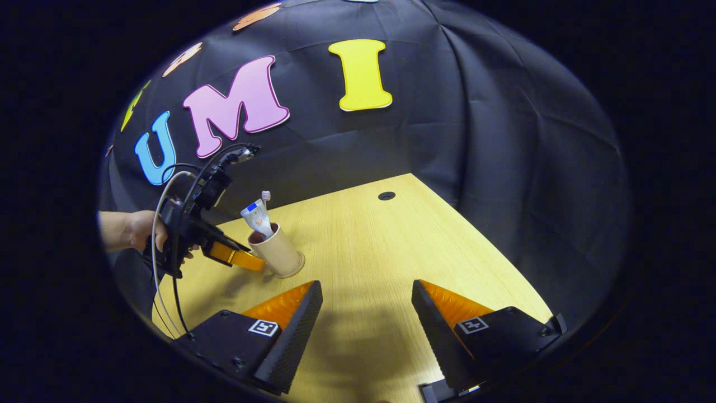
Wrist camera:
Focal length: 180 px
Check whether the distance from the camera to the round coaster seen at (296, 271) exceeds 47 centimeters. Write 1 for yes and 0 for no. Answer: 0
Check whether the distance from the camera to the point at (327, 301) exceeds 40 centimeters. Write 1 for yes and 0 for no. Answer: 0
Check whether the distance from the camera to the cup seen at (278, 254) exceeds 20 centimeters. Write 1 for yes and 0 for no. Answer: 1
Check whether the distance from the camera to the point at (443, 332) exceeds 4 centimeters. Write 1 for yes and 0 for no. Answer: 1
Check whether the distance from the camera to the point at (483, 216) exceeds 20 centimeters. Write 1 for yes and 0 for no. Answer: 1
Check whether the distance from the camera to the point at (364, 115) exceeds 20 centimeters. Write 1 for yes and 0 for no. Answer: 1
